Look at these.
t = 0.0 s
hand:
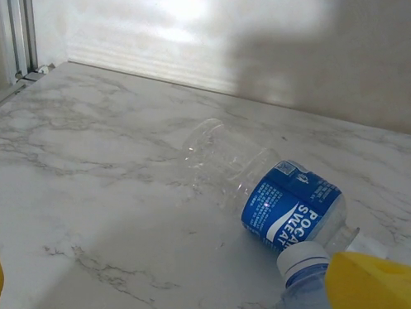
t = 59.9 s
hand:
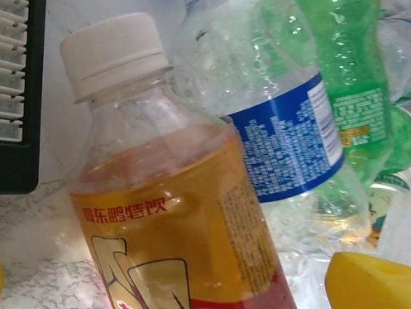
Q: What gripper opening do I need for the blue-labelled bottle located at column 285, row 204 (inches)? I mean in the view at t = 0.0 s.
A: 2.3 inches
